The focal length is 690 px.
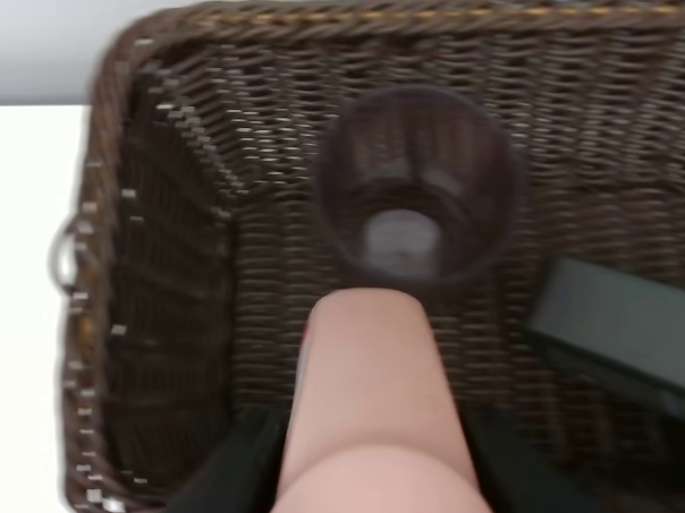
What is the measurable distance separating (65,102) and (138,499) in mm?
243

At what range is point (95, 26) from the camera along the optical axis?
35.8 centimetres

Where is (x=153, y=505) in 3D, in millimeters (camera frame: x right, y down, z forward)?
(-56, 74, 207)

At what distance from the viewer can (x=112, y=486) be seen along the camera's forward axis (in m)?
0.20

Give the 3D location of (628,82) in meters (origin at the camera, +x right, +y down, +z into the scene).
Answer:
(0.112, -0.069, 0.272)

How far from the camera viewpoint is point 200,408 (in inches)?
11.29

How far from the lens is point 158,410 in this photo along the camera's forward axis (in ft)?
0.84

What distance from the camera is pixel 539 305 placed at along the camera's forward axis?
23.6 cm

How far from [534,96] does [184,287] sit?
6.48 inches

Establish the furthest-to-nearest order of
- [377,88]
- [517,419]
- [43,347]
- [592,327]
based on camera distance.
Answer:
1. [43,347]
2. [517,419]
3. [377,88]
4. [592,327]

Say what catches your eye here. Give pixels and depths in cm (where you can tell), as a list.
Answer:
- pink bottle [371, 415]
- mauve cup [415, 188]: 31.8 cm
- dark green pump bottle [625, 335]: 22.4 cm

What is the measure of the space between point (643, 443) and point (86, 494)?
0.709 ft

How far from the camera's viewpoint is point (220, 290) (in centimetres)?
32.0

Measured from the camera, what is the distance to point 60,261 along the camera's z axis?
0.34 m

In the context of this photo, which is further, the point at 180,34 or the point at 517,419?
the point at 517,419

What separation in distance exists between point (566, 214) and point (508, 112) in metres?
0.06

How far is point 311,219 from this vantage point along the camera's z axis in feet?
1.09

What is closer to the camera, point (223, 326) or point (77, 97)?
point (223, 326)
